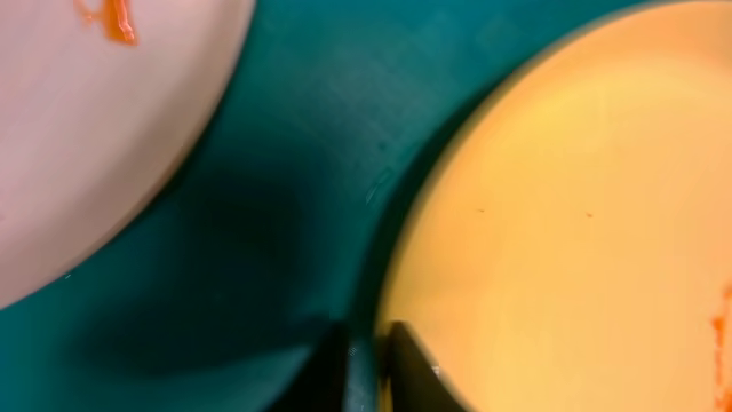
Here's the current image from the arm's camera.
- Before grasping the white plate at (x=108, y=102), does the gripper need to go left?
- yes
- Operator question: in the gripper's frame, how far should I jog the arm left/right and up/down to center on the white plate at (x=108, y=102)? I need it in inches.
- Move the gripper 2.3 in to the left and 2.2 in up.
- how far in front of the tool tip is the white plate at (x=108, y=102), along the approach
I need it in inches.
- Roughly 0.6 in ahead of the tips.
